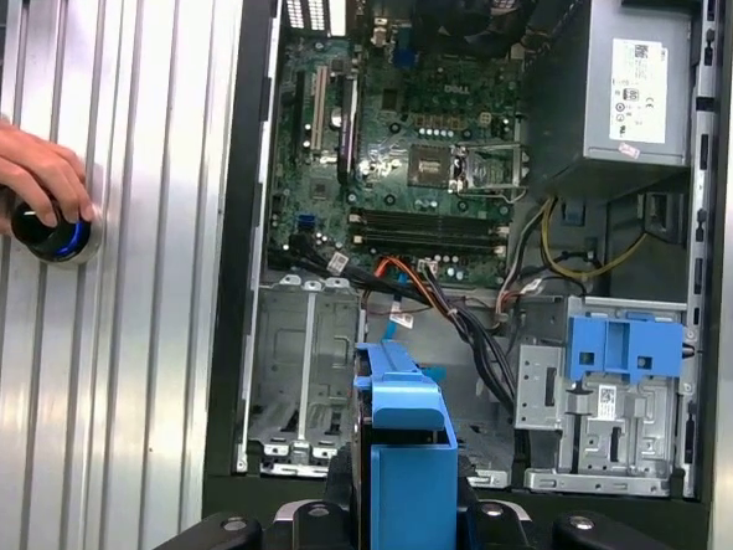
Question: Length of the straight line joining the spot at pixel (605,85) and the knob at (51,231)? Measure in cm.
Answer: 49.7 cm

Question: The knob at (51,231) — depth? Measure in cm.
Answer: 46.0 cm

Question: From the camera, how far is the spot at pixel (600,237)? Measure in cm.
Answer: 52.0 cm

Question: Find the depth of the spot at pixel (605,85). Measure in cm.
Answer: 37.4 cm

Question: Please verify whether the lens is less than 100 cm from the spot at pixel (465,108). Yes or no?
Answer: yes

